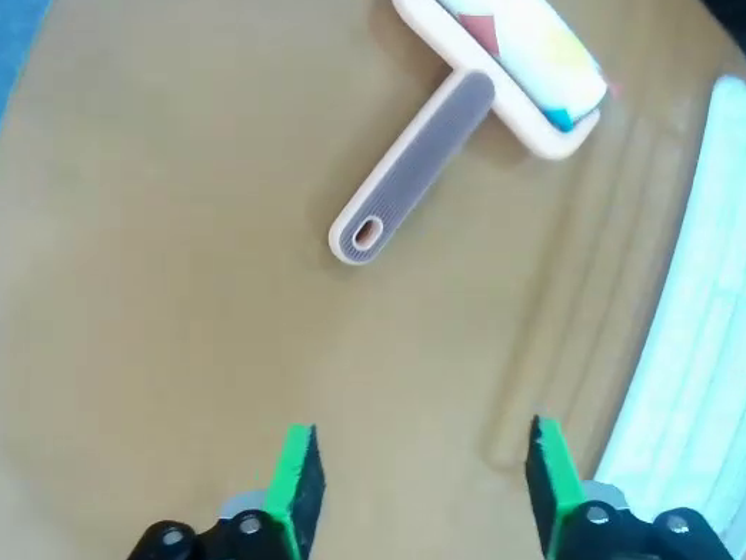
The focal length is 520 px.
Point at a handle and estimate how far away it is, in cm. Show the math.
Pixel: (410, 169)
Edge pixels: (389, 148), (432, 182)
Size in the image = √((432 − 389)² + (182 − 148)²) = 55 px
Actual size ≈ 2.7 cm
Depth = focal length × actual size / size in the image = 520 × 2.7 / 55 = 25.5 cm
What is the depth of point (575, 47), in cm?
24.4
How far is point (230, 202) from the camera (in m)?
0.224
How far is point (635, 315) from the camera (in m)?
0.362
